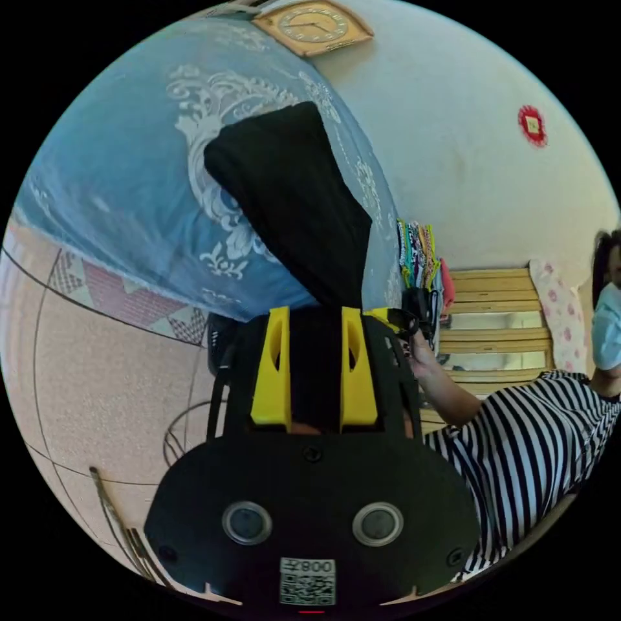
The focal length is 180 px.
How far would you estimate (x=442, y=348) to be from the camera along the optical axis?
65.60 inches

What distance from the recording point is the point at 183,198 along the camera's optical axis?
5.29 inches

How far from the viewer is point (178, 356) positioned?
2.000 feet

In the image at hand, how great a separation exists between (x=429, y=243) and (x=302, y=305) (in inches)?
46.59

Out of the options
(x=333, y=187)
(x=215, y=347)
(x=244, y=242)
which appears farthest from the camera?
(x=215, y=347)

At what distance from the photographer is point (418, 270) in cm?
105.7

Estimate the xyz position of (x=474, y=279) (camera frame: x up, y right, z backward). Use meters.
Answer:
(0.426, 1.844, -1.550)

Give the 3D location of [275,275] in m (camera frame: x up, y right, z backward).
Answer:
(0.059, -0.053, -0.254)

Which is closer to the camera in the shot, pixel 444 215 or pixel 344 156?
pixel 344 156

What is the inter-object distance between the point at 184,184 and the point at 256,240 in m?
0.111

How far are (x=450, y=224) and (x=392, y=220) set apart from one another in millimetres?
738

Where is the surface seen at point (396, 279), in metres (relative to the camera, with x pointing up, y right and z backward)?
(0.213, 0.488, -0.974)

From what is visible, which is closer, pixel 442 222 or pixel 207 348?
pixel 207 348

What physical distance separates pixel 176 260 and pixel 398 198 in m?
1.524

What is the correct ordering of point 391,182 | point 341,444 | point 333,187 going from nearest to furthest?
point 341,444 < point 333,187 < point 391,182

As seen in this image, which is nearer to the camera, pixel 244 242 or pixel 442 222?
pixel 244 242

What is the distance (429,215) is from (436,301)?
82.1 cm

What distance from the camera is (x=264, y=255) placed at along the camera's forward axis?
0.227 m

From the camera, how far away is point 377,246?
680 millimetres

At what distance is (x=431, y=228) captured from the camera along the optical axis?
107.7 centimetres

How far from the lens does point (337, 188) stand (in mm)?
355

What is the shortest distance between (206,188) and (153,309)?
0.625 metres

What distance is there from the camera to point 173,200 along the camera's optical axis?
0.420 ft
